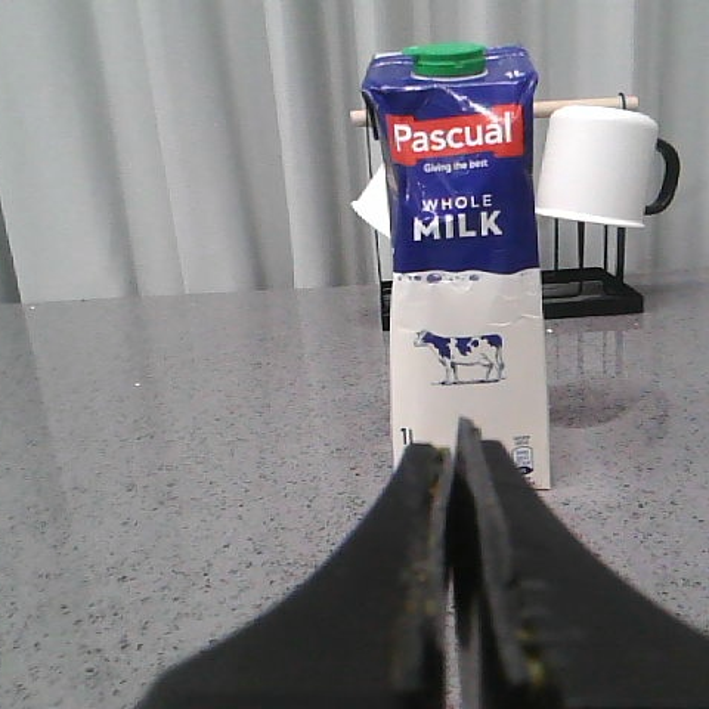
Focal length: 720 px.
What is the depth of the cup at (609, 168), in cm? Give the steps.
Real size ~ 8.7 cm
Edges: (602, 224), (618, 110)
Apparent size = sqrt((618 - 602)**2 + (224 - 110)**2) = 115 px
Distance = focal length * real size / apparent size = 720 * 8.7 / 115 = 54.5 cm
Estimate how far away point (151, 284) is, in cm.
79.2
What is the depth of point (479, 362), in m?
0.320
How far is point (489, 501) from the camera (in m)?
0.089
